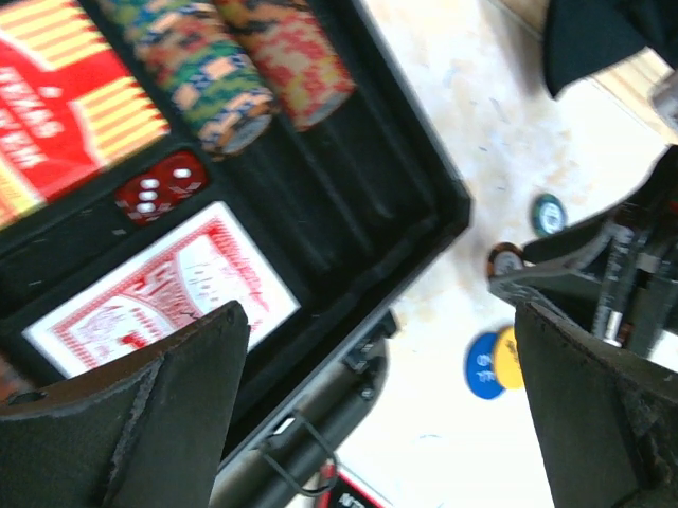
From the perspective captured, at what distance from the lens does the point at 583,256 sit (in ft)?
0.71

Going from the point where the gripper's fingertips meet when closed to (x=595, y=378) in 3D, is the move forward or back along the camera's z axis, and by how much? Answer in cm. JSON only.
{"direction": "back", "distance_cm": 6.0}

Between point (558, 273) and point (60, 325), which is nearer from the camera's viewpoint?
point (60, 325)

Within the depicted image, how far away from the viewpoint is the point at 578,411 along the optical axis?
0.315 feet

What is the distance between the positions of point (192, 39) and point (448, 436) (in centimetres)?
28.1

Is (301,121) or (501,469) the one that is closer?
(301,121)

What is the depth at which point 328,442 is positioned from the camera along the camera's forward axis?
0.24m

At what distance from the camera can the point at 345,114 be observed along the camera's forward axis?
26.3 cm

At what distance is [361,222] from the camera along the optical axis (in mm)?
273

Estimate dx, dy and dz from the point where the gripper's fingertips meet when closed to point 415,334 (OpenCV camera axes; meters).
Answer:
(0.038, 0.035, 0.153)

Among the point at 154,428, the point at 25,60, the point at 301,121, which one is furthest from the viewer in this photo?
the point at 301,121

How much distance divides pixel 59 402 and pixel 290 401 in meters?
0.14

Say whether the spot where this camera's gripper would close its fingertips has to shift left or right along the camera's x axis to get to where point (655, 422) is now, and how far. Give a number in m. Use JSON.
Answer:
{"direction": "right", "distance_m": 0.037}

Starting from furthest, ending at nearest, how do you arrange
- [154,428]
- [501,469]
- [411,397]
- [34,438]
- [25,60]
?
[501,469] → [411,397] → [25,60] → [154,428] → [34,438]

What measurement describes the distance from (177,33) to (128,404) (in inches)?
6.50

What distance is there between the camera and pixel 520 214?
35.8 centimetres

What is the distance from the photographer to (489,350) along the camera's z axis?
1.081 feet

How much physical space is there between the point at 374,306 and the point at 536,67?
0.923ft

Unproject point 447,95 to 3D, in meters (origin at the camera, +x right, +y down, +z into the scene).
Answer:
(0.079, -0.115, 0.325)

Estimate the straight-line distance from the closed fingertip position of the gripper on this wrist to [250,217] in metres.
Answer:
0.10

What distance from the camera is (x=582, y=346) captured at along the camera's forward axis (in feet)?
0.32

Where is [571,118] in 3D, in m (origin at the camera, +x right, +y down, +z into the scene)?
(0.212, -0.124, 0.397)

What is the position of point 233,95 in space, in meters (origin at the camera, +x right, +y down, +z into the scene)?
(-0.045, -0.069, 0.203)

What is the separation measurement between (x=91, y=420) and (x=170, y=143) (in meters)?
0.16

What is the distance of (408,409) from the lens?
0.30 m

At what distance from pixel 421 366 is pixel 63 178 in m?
0.23
